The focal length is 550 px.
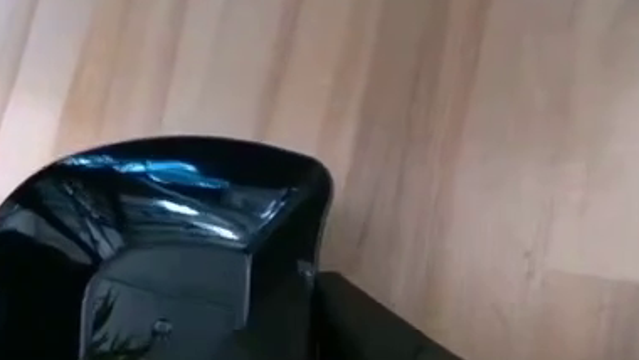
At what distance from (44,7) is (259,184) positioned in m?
0.12

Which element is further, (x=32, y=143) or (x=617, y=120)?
(x=32, y=143)

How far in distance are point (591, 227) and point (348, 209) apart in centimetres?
5.2

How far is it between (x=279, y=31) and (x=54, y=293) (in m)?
0.09

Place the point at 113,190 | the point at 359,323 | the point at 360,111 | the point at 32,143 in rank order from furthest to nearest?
the point at 32,143 → the point at 360,111 → the point at 113,190 → the point at 359,323

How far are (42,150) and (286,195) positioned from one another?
91 mm

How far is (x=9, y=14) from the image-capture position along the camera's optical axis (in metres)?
0.18

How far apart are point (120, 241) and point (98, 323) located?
0.062 ft

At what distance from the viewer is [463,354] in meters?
0.12

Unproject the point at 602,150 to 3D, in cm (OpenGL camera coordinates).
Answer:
(6.1, 0.6, -12.5)

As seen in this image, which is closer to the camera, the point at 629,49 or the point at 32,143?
the point at 629,49

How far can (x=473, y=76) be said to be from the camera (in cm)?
13.6

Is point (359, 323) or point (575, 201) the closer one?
point (359, 323)

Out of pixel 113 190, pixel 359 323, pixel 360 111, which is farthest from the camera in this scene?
pixel 360 111

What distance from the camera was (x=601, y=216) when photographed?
121 mm

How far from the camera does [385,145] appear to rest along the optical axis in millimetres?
136

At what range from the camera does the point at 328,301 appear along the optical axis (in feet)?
0.30

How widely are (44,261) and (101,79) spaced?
6.6 cm

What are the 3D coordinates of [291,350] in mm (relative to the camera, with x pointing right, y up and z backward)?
(-4, -23, -71)

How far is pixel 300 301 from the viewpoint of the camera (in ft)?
0.29

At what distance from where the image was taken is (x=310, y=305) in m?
0.09

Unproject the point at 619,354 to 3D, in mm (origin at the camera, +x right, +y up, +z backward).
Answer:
(60, -35, -113)

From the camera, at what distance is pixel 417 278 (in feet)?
0.41
